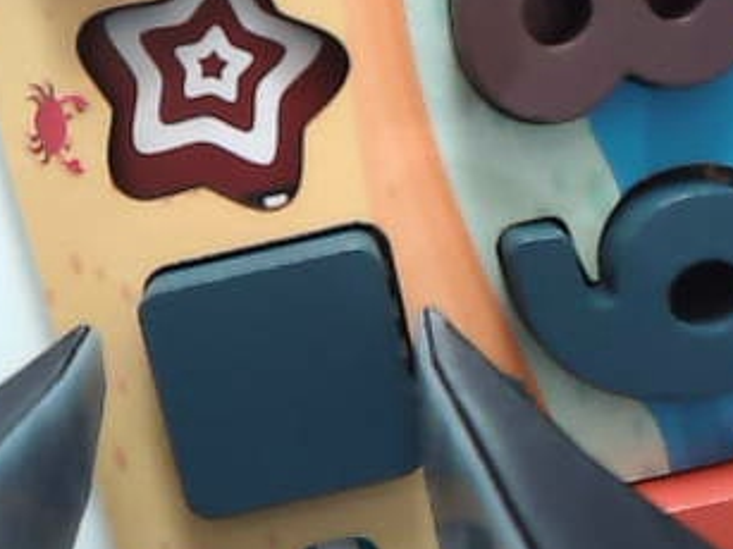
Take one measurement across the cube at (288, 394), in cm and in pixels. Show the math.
Physical size ≈ 3.3 cm
Opposite edges: (255, 246), (312, 497)
Size in the image = √((312 - 255)² + (497 - 246)²) = 257 px
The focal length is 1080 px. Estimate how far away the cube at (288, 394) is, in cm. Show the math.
Distance from the camera = focal length × physical size / size in the image = 1080 × 3.3 / 257 = 13.9 cm
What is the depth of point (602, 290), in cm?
14.1
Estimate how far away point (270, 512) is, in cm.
15.0
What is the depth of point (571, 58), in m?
0.133
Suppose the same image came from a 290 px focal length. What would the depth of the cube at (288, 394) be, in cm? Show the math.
Distance from the camera = focal length × physical size / size in the image = 290 × 3.3 / 257 = 3.7 cm
